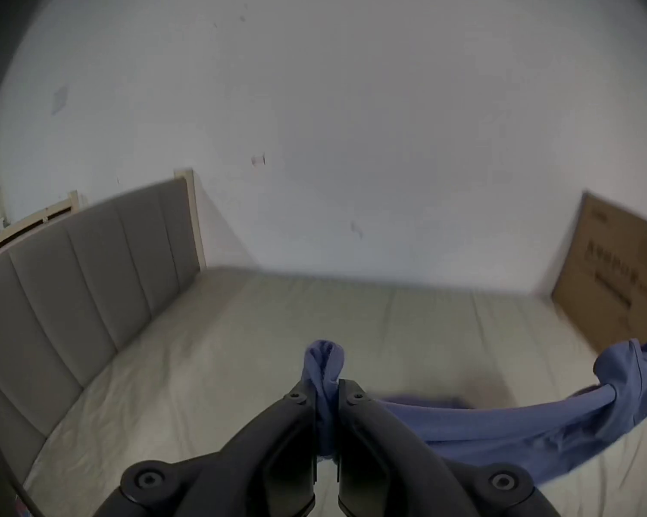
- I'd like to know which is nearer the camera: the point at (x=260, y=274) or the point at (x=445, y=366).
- The point at (x=445, y=366)
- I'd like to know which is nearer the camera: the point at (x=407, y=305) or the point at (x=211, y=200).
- The point at (x=407, y=305)
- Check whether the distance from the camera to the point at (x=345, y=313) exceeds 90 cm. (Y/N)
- N
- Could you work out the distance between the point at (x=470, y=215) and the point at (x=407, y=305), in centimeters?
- 37.5 cm
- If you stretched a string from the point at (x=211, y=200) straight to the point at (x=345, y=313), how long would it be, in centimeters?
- 59.8 cm
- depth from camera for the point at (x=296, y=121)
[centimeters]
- 66.9 cm
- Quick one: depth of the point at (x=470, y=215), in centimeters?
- 71.5 cm
